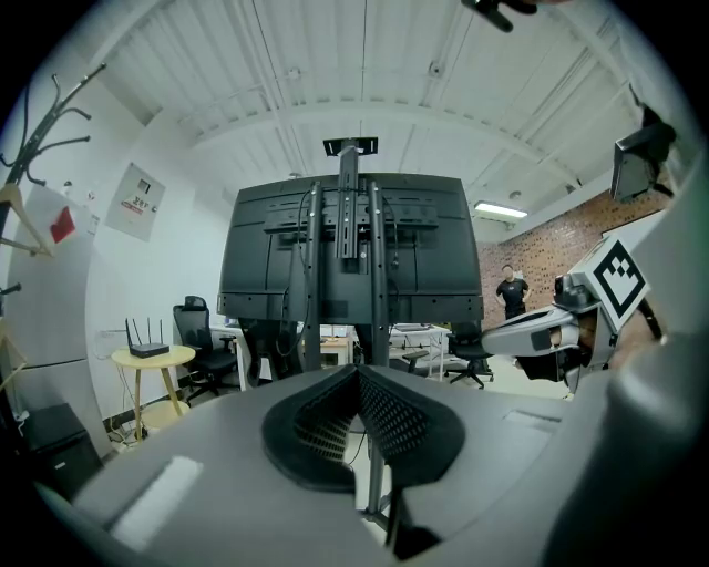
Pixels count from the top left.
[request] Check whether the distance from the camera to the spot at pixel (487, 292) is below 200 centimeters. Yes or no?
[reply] no
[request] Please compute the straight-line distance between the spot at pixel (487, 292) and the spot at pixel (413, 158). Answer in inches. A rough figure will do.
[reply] approx 142 inches
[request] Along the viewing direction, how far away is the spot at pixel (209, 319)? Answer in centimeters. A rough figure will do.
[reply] About 183 centimeters.
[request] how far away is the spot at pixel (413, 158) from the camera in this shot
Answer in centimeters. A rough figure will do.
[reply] That's 182 centimeters.
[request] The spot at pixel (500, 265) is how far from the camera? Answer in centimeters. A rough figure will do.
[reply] Estimated at 338 centimeters.
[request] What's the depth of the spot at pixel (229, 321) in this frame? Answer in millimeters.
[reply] Depth: 2059 millimeters.
